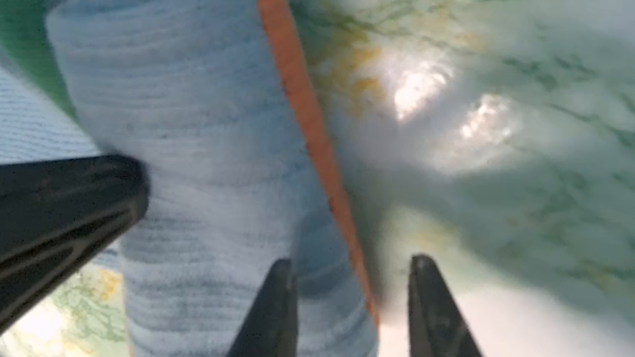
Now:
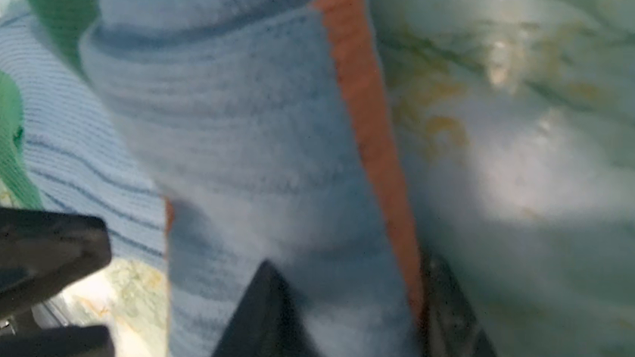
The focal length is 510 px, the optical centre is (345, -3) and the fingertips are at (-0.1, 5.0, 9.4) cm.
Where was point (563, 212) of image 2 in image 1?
[460, 140]
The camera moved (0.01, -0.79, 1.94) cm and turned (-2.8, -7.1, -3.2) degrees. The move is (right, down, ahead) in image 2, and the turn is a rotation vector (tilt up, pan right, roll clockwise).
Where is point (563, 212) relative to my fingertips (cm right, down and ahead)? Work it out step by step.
Match in image 1: (460, 140)
Lens distortion: small
Corrected for the turn = (460, 140) rotated by (2.8, 7.1, 3.2) degrees = (519, 126)
Shift in y = 126 − 212 = -86 px
Pixels from centre = 126 − (-3) = 129 px
Depth = (focal length × move down − pixels from centre × move ahead) ÷ shift = (510 × (-0.79) − 129 × 1.94) ÷ (-86) = (-402.9 − 250.26) ÷ (-86) = -653.16 ÷ (-86) = 7.6 cm
Right of the camera ≈ 3.2 cm
Down from the camera ≈ 3.0 cm
From the fingertips = (right, down, depth) − fingertips = (3.2, 3.0, 7.6) − (-0.1, 5.0, 9.4) = (3.3, -2.0, -1.8) cm
Between the fingers? no
